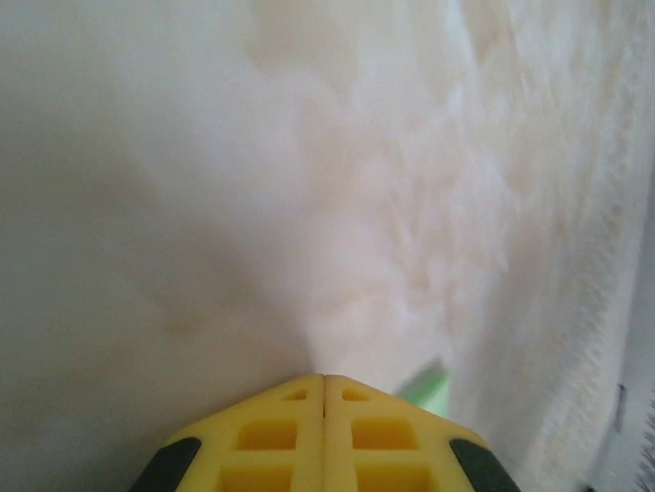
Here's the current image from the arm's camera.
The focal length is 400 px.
Prompt: How far past the fingertips, in the pointing direction, is the paper at [431, 388] in cm?
Response: 3.7 centimetres ahead.

Prompt: Operator question: is the paper at [431, 388] to the gripper's left in this view? Reply YES or NO.
Response: NO

